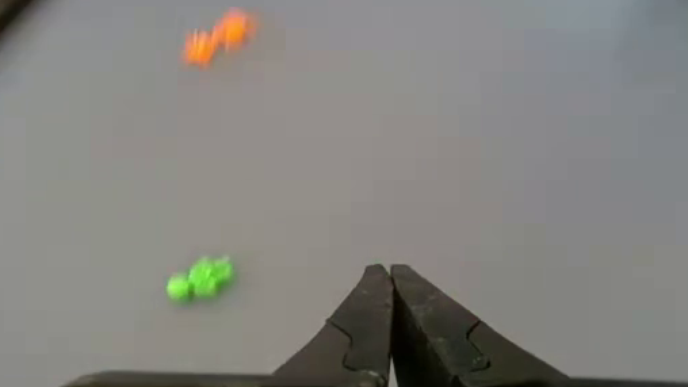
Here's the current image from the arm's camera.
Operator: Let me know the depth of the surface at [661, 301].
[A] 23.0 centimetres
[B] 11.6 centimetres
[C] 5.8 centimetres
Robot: [A]
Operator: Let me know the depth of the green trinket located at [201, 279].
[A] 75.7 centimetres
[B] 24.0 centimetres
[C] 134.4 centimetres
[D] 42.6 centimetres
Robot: [B]
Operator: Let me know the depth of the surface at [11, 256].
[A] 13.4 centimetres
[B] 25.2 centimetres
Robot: [B]
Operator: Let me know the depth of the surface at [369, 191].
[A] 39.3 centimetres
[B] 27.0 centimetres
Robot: [B]
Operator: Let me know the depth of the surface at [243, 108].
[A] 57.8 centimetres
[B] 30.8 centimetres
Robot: [B]
